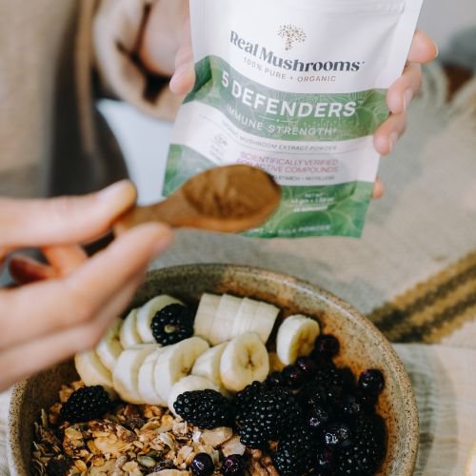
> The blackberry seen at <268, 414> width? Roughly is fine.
~2 centimetres.
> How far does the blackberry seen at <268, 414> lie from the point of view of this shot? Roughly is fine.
~43 centimetres.
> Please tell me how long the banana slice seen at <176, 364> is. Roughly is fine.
~3 centimetres.
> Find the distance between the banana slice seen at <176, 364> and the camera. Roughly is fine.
~46 centimetres.
